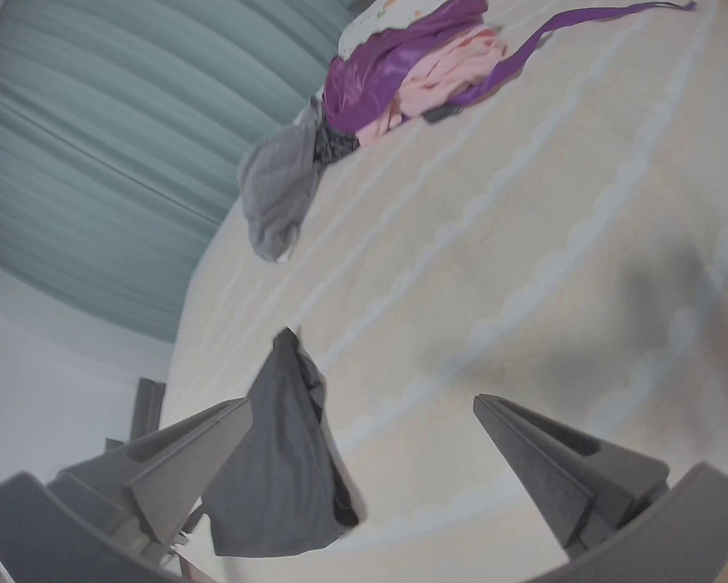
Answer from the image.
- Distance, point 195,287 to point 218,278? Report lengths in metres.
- 0.536 metres
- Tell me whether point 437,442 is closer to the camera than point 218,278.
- yes
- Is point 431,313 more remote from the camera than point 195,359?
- no
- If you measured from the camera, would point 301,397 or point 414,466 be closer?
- point 414,466
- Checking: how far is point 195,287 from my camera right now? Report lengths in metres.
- 1.091 metres
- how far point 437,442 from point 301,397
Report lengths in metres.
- 0.135 metres
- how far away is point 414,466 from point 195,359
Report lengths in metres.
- 0.698 metres
